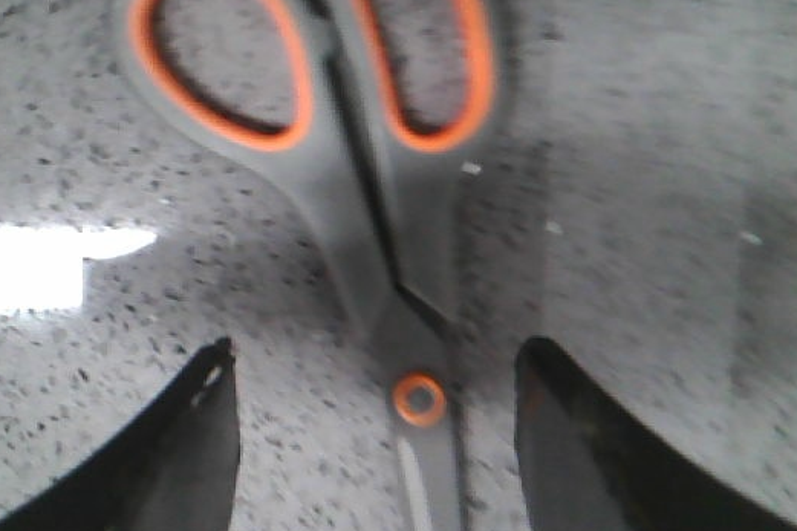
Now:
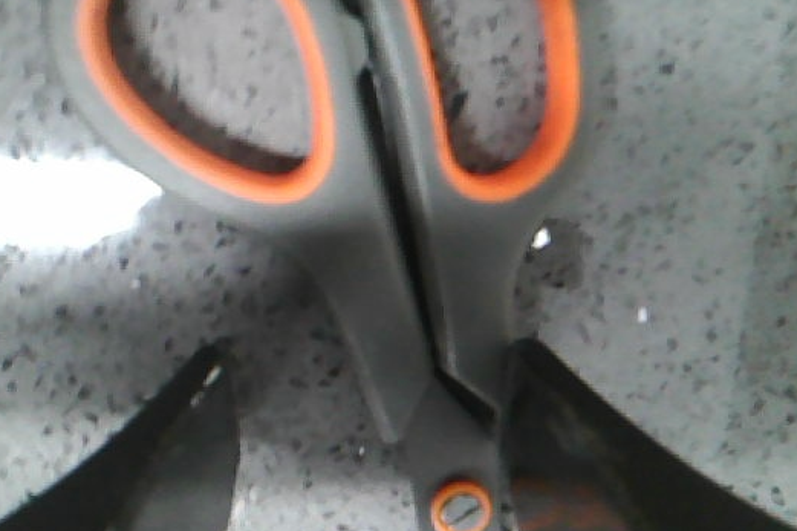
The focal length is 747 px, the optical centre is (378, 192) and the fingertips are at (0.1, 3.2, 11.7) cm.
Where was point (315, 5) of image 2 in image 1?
[294, 10]
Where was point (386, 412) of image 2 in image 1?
[357, 312]
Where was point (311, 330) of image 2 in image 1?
[298, 240]
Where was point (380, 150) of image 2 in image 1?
[345, 115]
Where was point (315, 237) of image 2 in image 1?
[299, 177]
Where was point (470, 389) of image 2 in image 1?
[423, 300]
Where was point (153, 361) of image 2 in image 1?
[178, 264]
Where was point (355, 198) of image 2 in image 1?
[327, 148]
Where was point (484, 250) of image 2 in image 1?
[428, 188]
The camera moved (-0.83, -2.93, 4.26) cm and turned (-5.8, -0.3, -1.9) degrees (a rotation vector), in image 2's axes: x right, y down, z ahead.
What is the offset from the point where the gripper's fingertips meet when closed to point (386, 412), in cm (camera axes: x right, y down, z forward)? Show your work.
Same point in image 1: (357, 312)
Lens distortion: small
Without the rotation = (357, 312) rotated by (5.8, 0.3, 1.9) degrees = (358, 235)
Disparity in y = 235 - 412 = -177 px
Pixels from centre = 235 - 192 = 43 px
Depth = (focal length · move down - pixels from centre · move ahead) / disparity = (747 · (-2.93) - 43 · 4.26) / (-177) = (-2188.71 - 183.18) / (-177) = -2371.89 / (-177) = 13.4 cm
Right of the camera = (x - centre x) · depth / focal length = (386 - 378) · 13.4 / 747 = 0.1 cm
Down from the camera = (y - centre y) · depth / focal length = (412 - 192) · 13.4 / 747 = 3.9 cm
Offset = (right, down, depth) - fingertips = (0.1, 3.9, 13.4) - (0.1, 3.2, 11.7) = (0.0, 0.7, 1.7) cm
Is that point where the fingertips would close? maybe
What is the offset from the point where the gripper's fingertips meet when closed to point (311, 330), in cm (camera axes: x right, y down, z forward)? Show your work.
Same point in image 1: (298, 240)
Lens distortion: small
Without the rotation = (298, 240) rotated by (5.8, 0.3, 1.9) degrees = (302, 162)
Disparity in y = 162 - 330 = -168 px
Pixels from centre = 162 - 192 = -30 px
Depth = (focal length · move down - pixels from centre · move ahead) / disparity = (747 · (-2.93) - (-30) · 4.26) / (-168) = (-2188.71 - (-127.8)) / (-168) = -2060.91 / (-168) = 12.3 cm
Right of the camera = (x - centre x) · depth / focal length = (311 - 378) · 12.3 / 747 = -1.1 cm
Down from the camera = (y - centre y) · depth / focal length = (330 - 192) · 12.3 / 747 = 2.3 cm
Offset = (right, down, depth) - fingertips = (-1.1, 2.3, 12.3) - (0.1, 3.2, 11.7) = (-1.2, -0.9, 0.6) cm
Is that point where the fingertips would close? maybe
